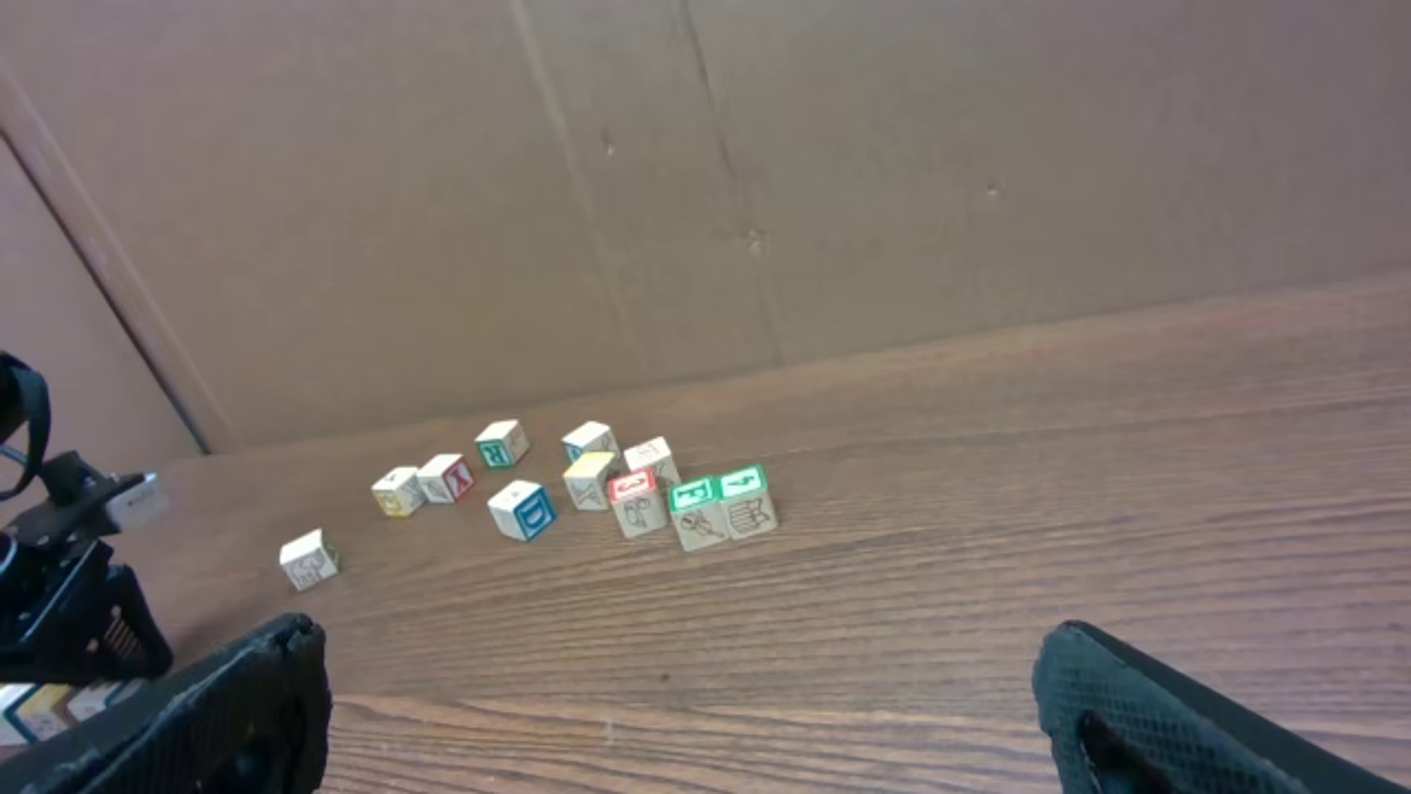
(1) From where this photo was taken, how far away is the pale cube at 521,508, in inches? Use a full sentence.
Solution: Along the camera's viewing axis, the pale cube at 521,508 is 19.8 inches out.
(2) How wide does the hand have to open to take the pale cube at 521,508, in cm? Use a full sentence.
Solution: A gripper closing on the pale cube at 521,508 needs an opening of about 4.0 centimeters.
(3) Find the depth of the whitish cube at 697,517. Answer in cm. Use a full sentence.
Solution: Along the camera's viewing axis, the whitish cube at 697,517 is 43.3 centimeters out.
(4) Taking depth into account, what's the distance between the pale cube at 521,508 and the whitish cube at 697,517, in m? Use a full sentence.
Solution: The 3D distance between the pale cube at 521,508 and the whitish cube at 697,517 comes to 0.143 meters.
